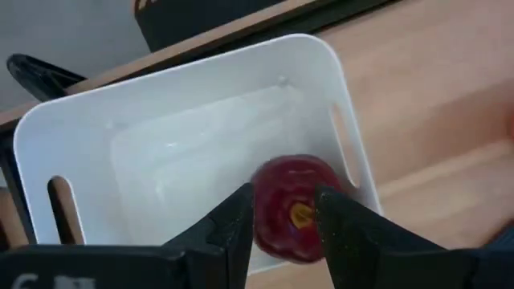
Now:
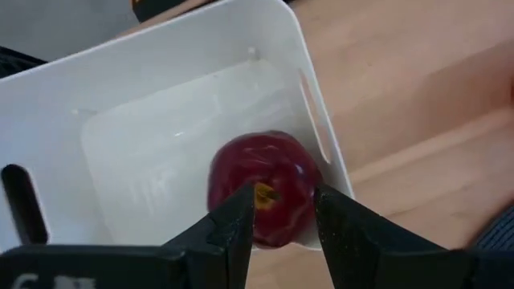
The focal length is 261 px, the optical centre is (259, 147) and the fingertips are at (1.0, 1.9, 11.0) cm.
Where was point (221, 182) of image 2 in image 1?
[263, 200]
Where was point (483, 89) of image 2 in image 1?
[483, 123]
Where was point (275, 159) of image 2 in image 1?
[314, 182]
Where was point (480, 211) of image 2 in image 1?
[481, 232]
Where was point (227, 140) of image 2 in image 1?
[249, 154]
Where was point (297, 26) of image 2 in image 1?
[338, 64]
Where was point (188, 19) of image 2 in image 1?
[227, 57]
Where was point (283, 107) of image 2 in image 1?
[307, 127]
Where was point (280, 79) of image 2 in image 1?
[308, 104]
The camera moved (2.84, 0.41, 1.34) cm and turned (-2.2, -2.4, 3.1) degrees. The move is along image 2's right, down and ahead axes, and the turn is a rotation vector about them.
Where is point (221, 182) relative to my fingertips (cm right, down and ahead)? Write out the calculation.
Same point in image 1: (263, 200)
Lens distortion: small
With the camera's turn undone = (263, 200) rotated by (2.2, 2.4, -3.1) degrees = (276, 189)
Disparity in x = 276 - 221 = 55 px
Pixels from centre = 276 - 259 = 17 px
Depth = (focal length * move right - pixels from centre * move ahead) / disparity = (261 * 2.84 - 17 * 1.34) / 55 = (741.24 - 22.78) / 55 = 718.46 / 55 = 13.1 cm
Right of the camera = (x - centre x) * depth / focal length = (221 - 259) * 13.1 / 261 = -1.9 cm
Down from the camera = (y - centre y) * depth / focal length = (182 - 147) * 13.1 / 261 = 1.8 cm
From the fingertips = (right, down, depth) - fingertips = (-1.9, 1.8, 13.1) - (1.0, 1.9, 11.0) = (-2.9, -0.1, 2.1) cm
Would the fingertips close on that exact spot? no
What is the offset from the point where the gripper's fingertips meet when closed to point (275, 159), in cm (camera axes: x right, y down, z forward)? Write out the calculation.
Same point in image 1: (314, 182)
Lens distortion: small
With the camera's turn undone = (314, 182) rotated by (2.2, 2.4, -3.1) degrees = (327, 169)
Disparity in x = 327 - 275 = 52 px
Pixels from centre = 327 - 259 = 68 px
Depth = (focal length * move right - pixels from centre * move ahead) / disparity = (261 * 2.84 - 68 * 1.34) / 52 = (741.24 - 91.12) / 52 = 650.12 / 52 = 12.5 cm
Right of the camera = (x - centre x) * depth / focal length = (275 - 259) * 12.5 / 261 = 0.8 cm
Down from the camera = (y - centre y) * depth / focal length = (159 - 147) * 12.5 / 261 = 0.6 cm
From the fingertips = (right, down, depth) - fingertips = (0.8, 0.6, 12.5) - (1.0, 1.9, 11.0) = (-0.2, -1.3, 1.5) cm
Would the fingertips close on that exact spot? no
